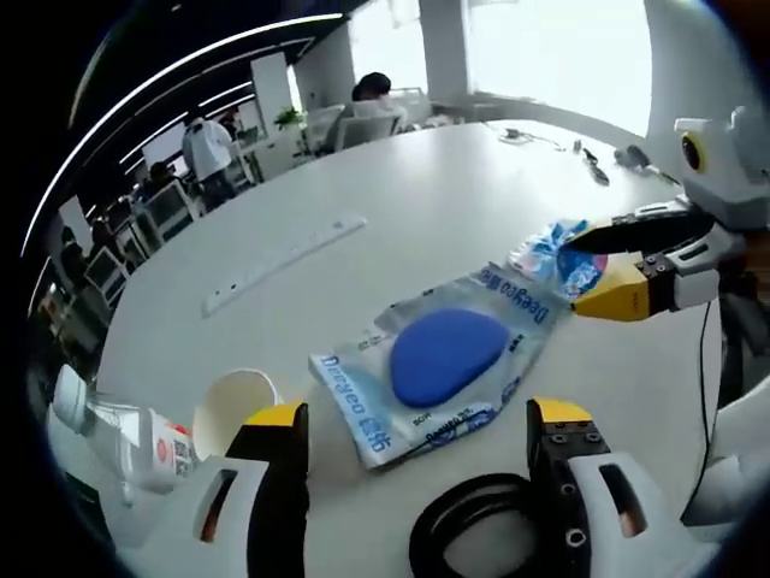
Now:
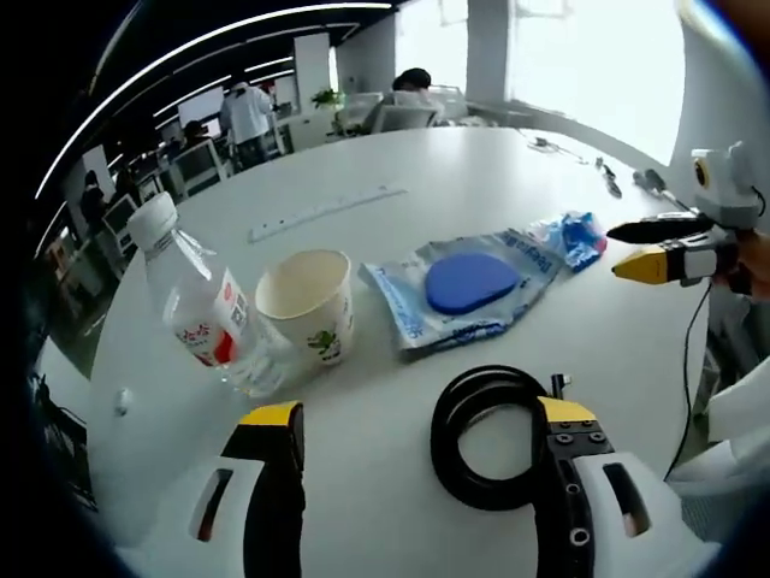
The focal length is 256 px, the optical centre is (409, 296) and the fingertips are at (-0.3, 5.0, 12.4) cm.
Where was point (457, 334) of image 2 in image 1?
[433, 437]
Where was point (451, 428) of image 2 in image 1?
[437, 538]
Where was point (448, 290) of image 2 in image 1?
[418, 374]
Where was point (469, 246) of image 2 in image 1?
[442, 299]
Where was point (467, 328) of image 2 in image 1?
[444, 426]
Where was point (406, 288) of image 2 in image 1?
[365, 379]
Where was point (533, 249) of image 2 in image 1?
[523, 293]
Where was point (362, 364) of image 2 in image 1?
[324, 480]
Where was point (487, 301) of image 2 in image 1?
[470, 380]
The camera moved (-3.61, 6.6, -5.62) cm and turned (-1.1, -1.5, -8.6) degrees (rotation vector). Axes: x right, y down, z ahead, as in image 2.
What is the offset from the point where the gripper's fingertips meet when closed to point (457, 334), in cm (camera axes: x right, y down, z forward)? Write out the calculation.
Match in image 1: (433, 437)
Lens distortion: too large to triangulate
Depth by eye ≈ 22.0 cm
Right of the camera = (x - centre x) × depth / focal length = (457 - 409) × 22.0 / 256 = 4.1 cm
Down from the camera = (y - centre y) × depth / focal length = (334 - 296) × 22.0 / 256 = 3.3 cm
From the fingertips = (right, down, depth) - fingertips = (4.1, 3.3, 22.0) - (-0.3, 5.0, 12.4) = (4.4, -1.7, 9.6) cm
Would the fingertips close on that exact spot? no
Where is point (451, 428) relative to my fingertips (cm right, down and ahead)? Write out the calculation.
Match in image 1: (437, 538)
Lens distortion: too large to triangulate
Depth by eye ≈ 16.4 cm
Right of the camera ≈ 3.0 cm
Down from the camera ≈ 9.4 cm
From the fingertips = (right, down, depth) - fingertips = (3.0, 9.4, 16.4) - (-0.3, 5.0, 12.4) = (3.3, 4.4, 4.0) cm
Would the fingertips close on that exact spot? no
